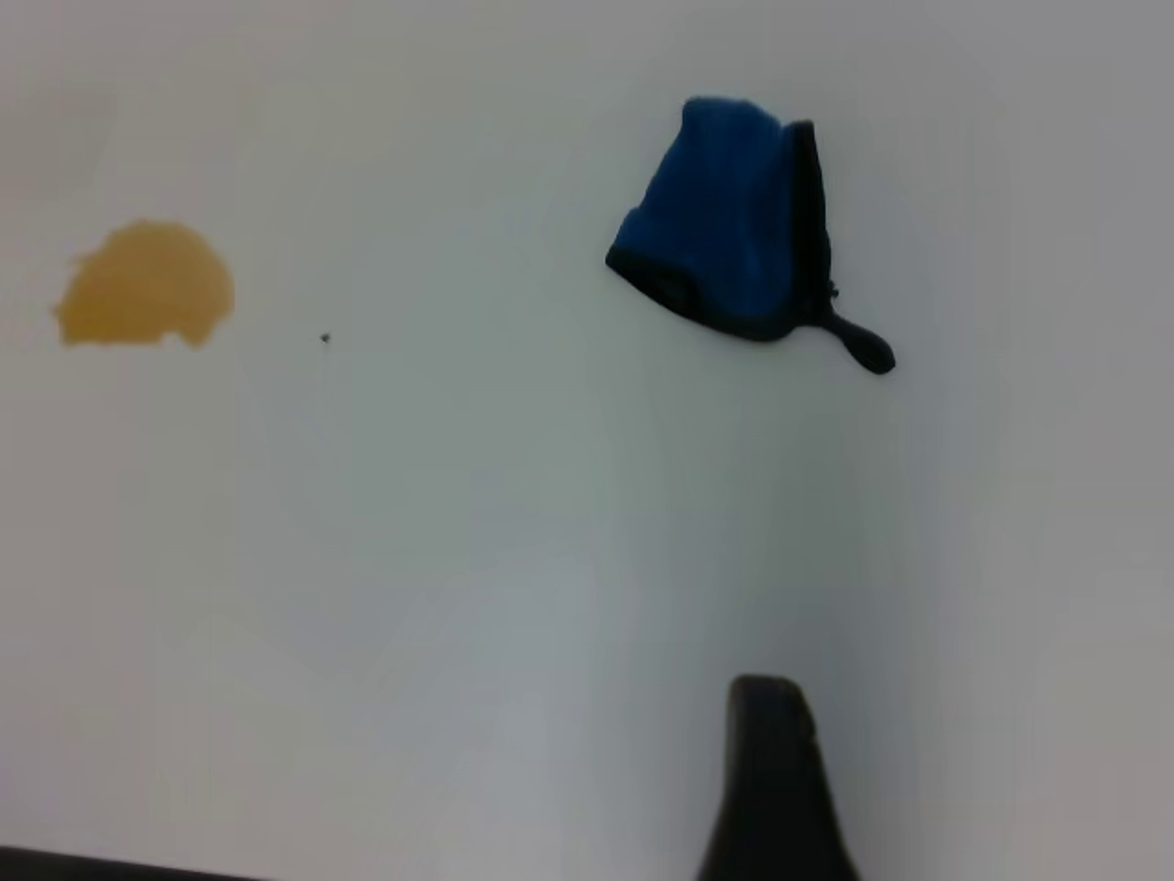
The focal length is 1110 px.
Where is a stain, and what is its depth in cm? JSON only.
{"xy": [149, 285], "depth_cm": 54.7}
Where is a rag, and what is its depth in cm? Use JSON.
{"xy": [730, 217], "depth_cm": 51.9}
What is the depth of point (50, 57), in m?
0.583
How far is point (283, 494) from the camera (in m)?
0.516
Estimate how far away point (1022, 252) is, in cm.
53.4
